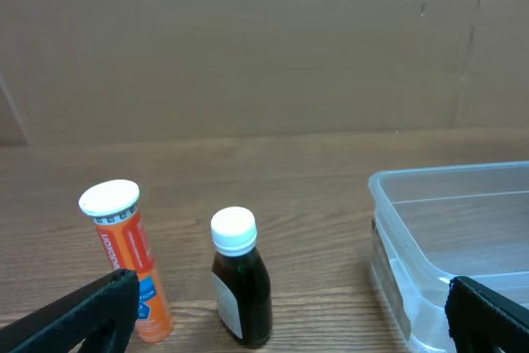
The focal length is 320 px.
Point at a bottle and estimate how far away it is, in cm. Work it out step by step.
Location: (241, 276)
Edges: (214, 281), (267, 274)
Size in pixels = sqrt((267 - 214)**2 + (281 - 274)**2) = 53 px
Real size ~ 3.8 cm
Distance = focal length * real size / size in pixels = 320 * 3.8 / 53 = 22.9 cm
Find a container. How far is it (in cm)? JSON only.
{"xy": [502, 223], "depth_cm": 33.8}
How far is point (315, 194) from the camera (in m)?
0.439
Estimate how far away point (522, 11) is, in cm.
55.4
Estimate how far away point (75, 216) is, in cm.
40.3
